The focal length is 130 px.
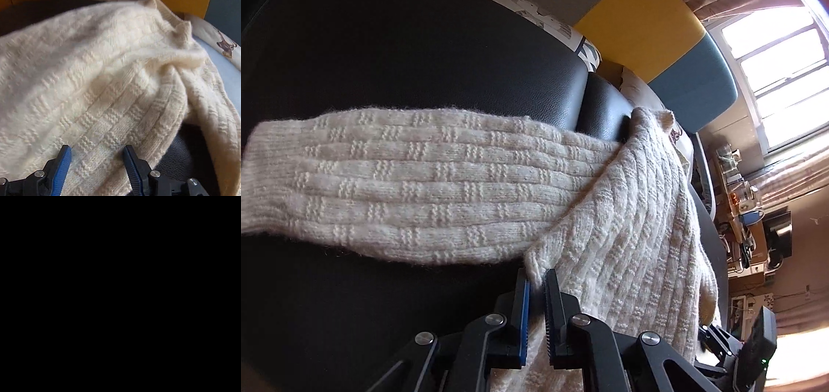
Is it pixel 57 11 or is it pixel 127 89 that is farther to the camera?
pixel 57 11

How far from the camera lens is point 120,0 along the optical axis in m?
0.60

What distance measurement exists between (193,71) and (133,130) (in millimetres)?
128

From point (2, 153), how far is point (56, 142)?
64mm

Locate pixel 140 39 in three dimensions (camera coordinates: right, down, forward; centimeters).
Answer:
(3.3, -9.1, 19.4)

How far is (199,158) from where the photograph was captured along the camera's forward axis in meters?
0.13

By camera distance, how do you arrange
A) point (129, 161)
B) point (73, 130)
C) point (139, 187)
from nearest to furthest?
point (139, 187) < point (129, 161) < point (73, 130)

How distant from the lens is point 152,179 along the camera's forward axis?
0.07 m

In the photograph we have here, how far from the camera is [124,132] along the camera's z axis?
4.93 inches

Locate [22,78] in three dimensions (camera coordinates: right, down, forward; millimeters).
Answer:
(-123, -28, 138)

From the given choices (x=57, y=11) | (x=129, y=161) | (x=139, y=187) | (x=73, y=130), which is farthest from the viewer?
(x=57, y=11)

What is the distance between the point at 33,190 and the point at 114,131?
88 mm

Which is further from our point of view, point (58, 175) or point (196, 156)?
point (196, 156)

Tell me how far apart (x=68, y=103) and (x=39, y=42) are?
0.12 m

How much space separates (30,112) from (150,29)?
0.729ft

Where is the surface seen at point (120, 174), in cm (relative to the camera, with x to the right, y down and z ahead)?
(0.2, 6.6, 10.5)

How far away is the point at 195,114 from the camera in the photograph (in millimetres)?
146

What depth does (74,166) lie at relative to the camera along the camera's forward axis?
105 millimetres

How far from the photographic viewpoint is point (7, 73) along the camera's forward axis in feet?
0.47

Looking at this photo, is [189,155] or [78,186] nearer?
[78,186]

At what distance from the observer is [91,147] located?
0.12m

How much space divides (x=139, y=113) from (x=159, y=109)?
0.02 m

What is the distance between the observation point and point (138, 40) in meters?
0.19
